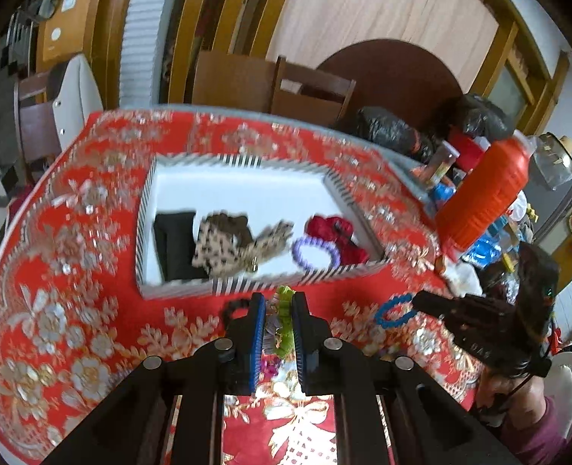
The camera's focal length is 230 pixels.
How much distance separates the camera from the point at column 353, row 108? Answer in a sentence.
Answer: The point at column 353, row 108 is at a depth of 106.1 cm.
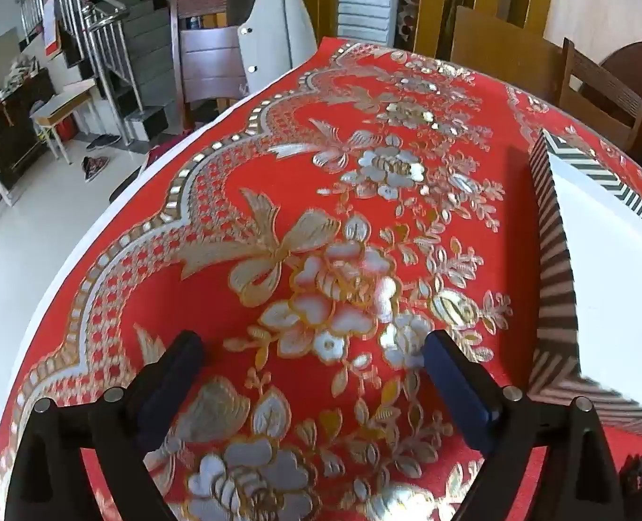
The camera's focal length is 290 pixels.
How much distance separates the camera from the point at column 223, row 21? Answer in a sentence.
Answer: The point at column 223, row 21 is at a depth of 61.1 cm.
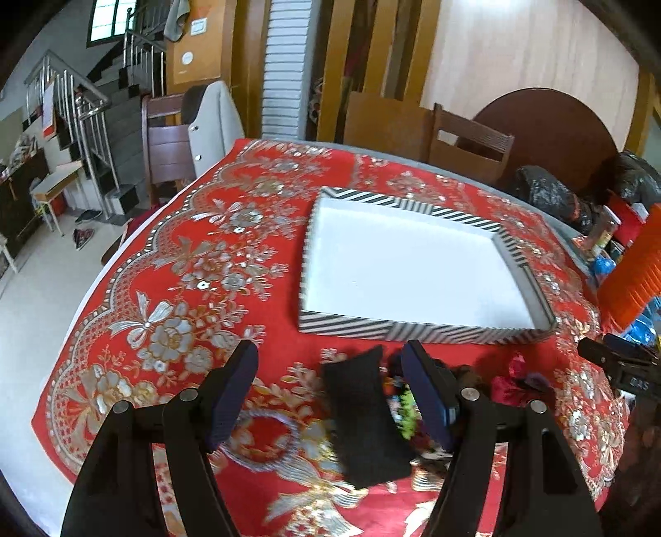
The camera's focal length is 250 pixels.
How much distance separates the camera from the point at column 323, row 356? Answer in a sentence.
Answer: The point at column 323, row 356 is at a depth of 22.1 cm.
